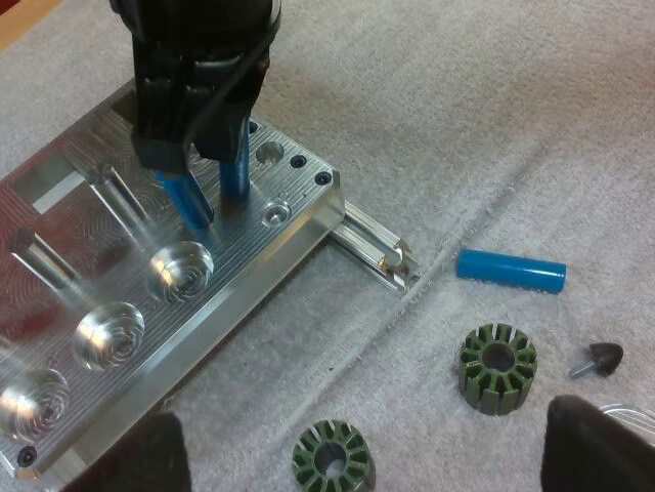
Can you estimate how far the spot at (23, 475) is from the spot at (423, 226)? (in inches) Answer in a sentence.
The spot at (23, 475) lies at a distance from the spot at (423, 226) of about 10.9 in.

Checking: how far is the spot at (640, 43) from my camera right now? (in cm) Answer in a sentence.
The spot at (640, 43) sits 48.5 cm from the camera.

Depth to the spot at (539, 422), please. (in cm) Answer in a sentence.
From the lens, the spot at (539, 422) is about 35.3 cm away.

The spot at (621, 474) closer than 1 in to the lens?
No

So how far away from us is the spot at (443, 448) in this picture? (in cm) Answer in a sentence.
The spot at (443, 448) is at a depth of 35.3 cm.

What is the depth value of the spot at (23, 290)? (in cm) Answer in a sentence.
From the lens, the spot at (23, 290) is about 37.3 cm away.

